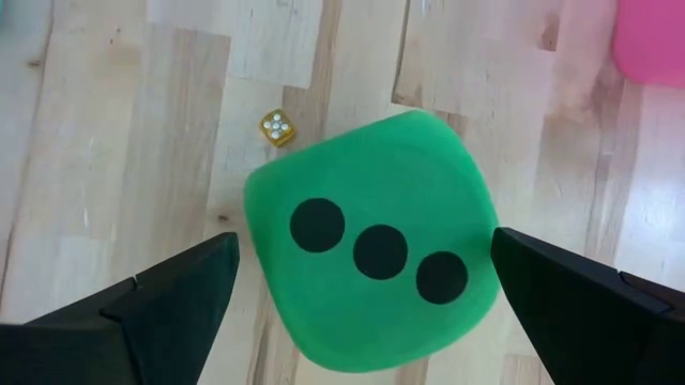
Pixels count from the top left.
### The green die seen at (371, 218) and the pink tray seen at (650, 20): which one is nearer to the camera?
The green die

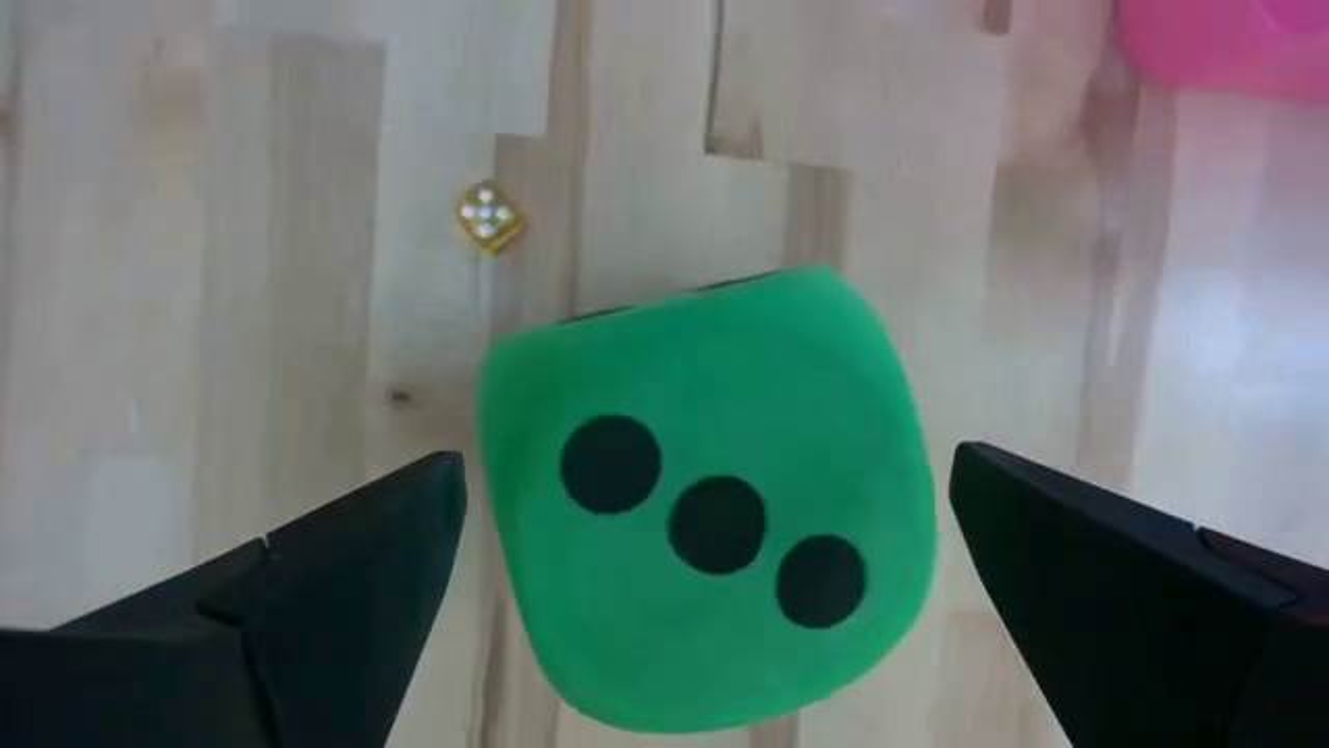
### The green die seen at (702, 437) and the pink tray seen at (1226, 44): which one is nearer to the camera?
The green die

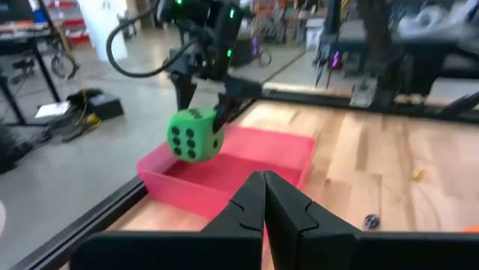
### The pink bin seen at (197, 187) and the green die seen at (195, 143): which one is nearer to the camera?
The pink bin

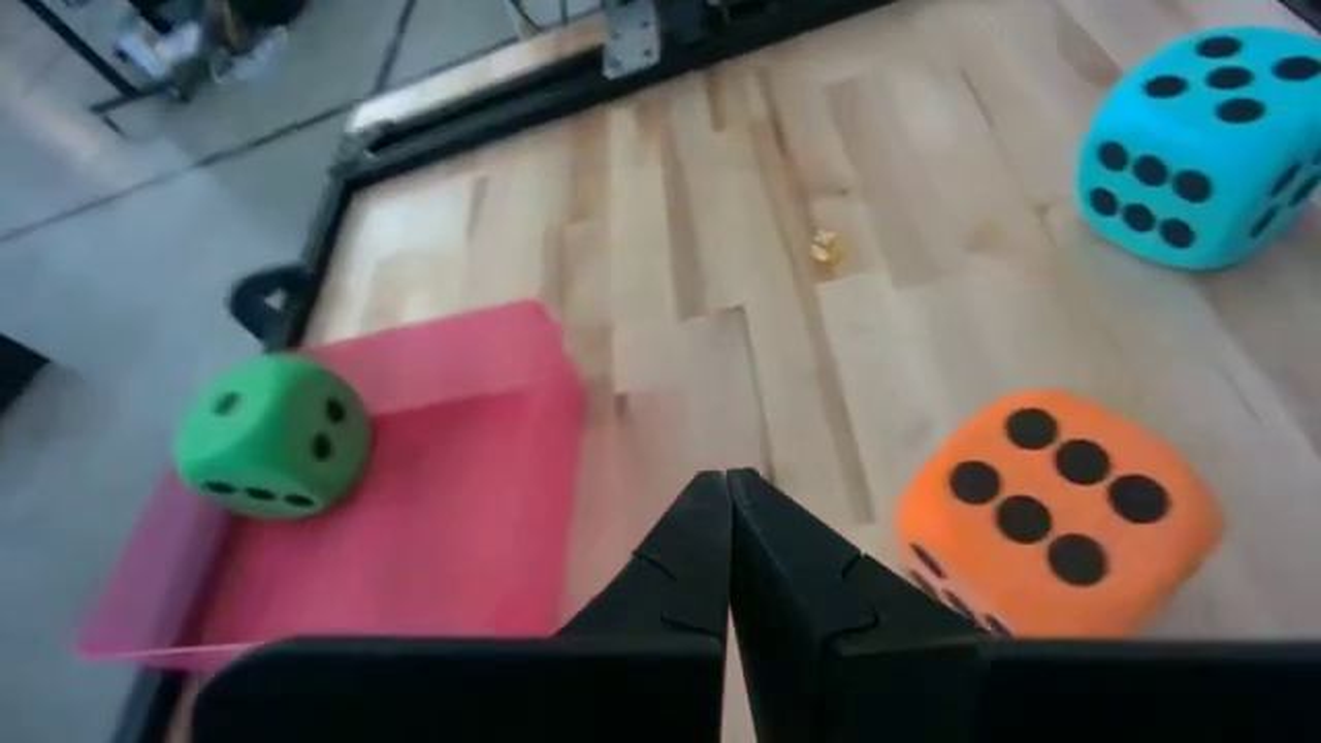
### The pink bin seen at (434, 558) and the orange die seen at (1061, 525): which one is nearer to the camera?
The orange die

